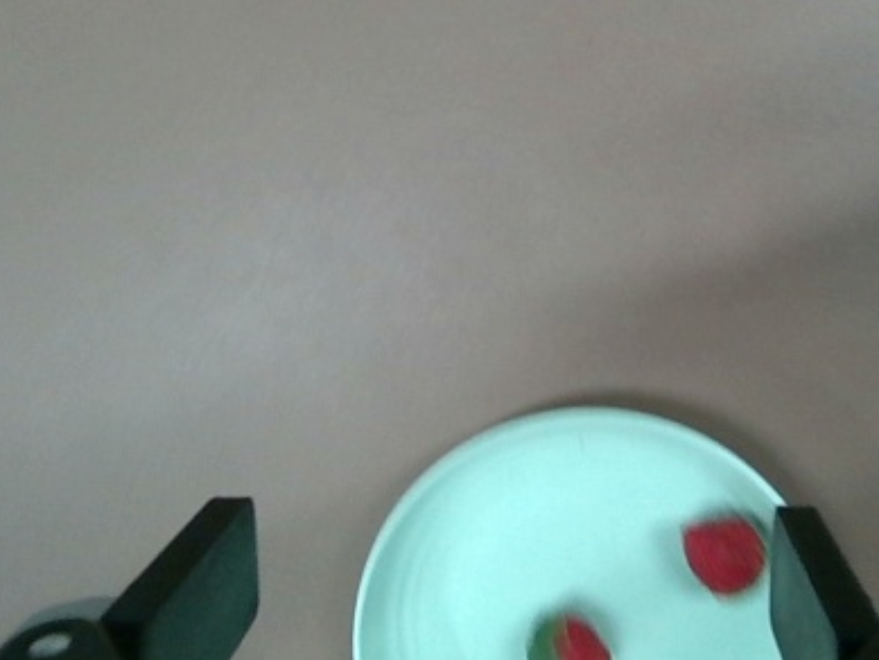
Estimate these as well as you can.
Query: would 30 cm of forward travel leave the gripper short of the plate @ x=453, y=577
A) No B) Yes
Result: A)
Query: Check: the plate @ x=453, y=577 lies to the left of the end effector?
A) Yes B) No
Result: A)
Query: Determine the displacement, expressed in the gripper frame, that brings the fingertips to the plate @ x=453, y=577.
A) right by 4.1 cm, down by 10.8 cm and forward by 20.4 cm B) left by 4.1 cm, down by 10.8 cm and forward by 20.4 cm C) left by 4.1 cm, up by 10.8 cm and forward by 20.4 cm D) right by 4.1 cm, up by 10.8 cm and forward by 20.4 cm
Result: B)
